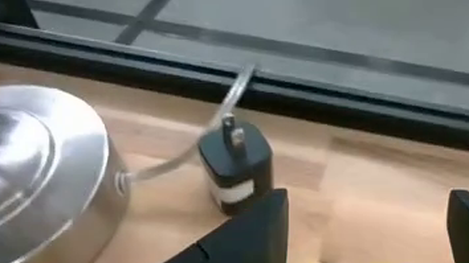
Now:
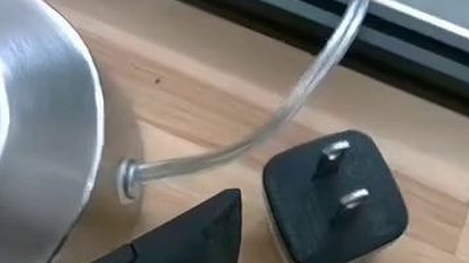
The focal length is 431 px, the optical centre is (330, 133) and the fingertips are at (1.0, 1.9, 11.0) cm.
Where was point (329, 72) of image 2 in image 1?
[233, 108]
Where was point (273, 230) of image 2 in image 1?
[207, 174]
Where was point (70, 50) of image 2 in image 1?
[92, 117]
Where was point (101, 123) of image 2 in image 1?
[106, 152]
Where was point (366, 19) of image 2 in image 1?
[252, 78]
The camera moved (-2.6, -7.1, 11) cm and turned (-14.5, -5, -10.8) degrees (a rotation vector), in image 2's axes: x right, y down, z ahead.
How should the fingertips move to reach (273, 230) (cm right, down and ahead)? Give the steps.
In image 1: (207, 174)
Lens distortion: small
Without the rotation = (207, 174) rotated by (14.5, 5, 10.8) degrees = (250, 45)
Parallax in y = 45 - 230 = -185 px
Pixels from centre = 45 - 133 = -88 px
Depth = (focal length * move down - pixels from centre * move ahead) / parallax = (431 * (-7.1) - (-88) * 11) / (-185) = (-3060.1 - (-968)) / (-185) = -2092.1 / (-185) = 11.3 cm
Right of the camera = (x - centre x) * depth / focal length = (273 - 330) * 11.3 / 431 = -1.5 cm
Down from the camera = (y - centre y) * depth / focal length = (230 - 133) * 11.3 / 431 = 2.5 cm
From the fingertips = (right, down, depth) - fingertips = (-1.5, 2.5, 11.3) - (1.0, 1.9, 11.0) = (-2.5, 0.6, 0.3) cm
Between the fingers? maybe
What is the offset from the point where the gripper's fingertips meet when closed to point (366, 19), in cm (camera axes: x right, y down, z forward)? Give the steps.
In image 1: (252, 78)
Lens distortion: small
Without the rotation = (252, 78) rotated by (14.5, 5, 10.8) degrees = (309, -49)
Parallax in y = -49 - 19 = -68 px
Pixels from centre = -49 - 133 = -182 px
Depth = (focal length * move down - pixels from centre * move ahead) / parallax = (431 * (-7.1) - (-182) * 11) / (-68) = (-3060.1 - (-2002)) / (-68) = -1058.1 / (-68) = 15.6 cm
Right of the camera = (x - centre x) * depth / focal length = (366 - 330) * 15.6 / 431 = 1.3 cm
Down from the camera = (y - centre y) * depth / focal length = (19 - 133) * 15.6 / 431 = -4.1 cm
From the fingertips = (right, down, depth) - fingertips = (1.3, -4.1, 15.6) - (1.0, 1.9, 11.0) = (0.3, -6.0, 4.6) cm
Between the fingers? no
